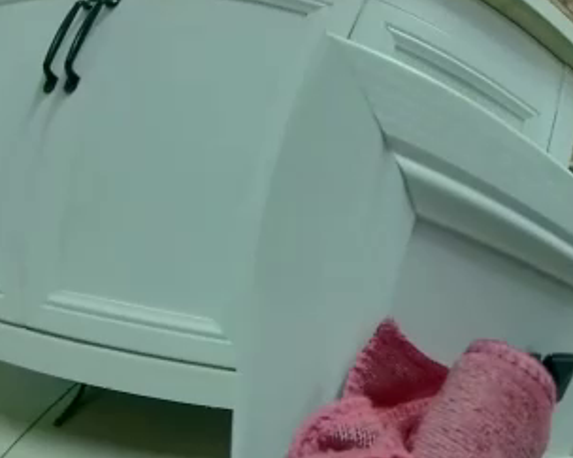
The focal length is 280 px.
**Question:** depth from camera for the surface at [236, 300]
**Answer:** 30.8 centimeters

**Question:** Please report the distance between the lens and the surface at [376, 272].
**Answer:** 10.5 centimeters

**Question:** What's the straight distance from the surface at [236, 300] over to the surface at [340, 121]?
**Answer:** 23.8 centimeters

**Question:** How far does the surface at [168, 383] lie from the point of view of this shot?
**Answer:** 30.2 centimeters

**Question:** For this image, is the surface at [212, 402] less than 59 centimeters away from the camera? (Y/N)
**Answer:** Y

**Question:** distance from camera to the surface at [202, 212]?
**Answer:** 30.9 centimeters

